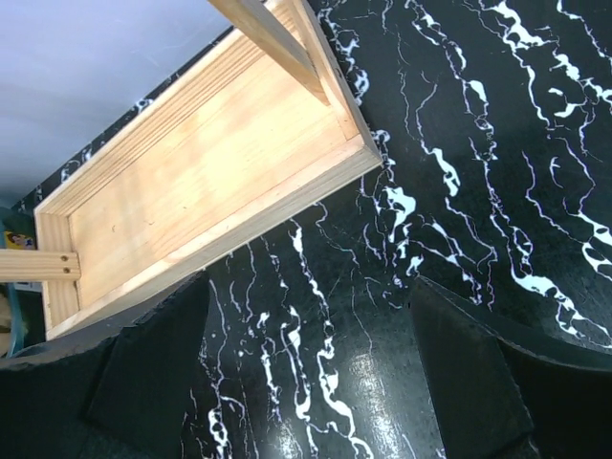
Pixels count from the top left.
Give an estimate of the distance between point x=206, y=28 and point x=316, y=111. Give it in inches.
They're about 9.4 in apart.
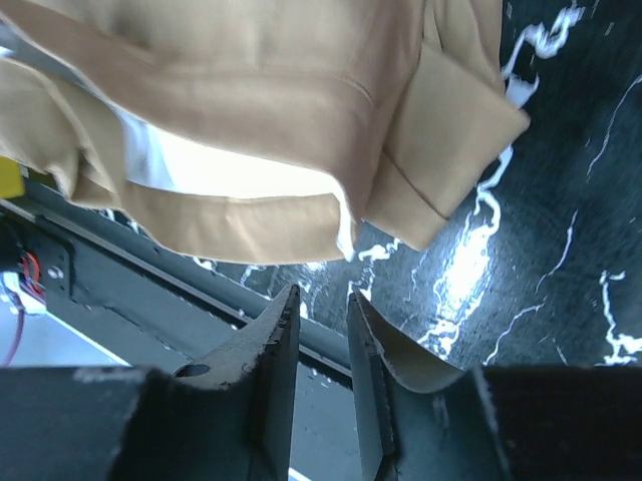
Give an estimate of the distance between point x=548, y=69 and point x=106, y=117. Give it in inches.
They're about 10.0 in apart.
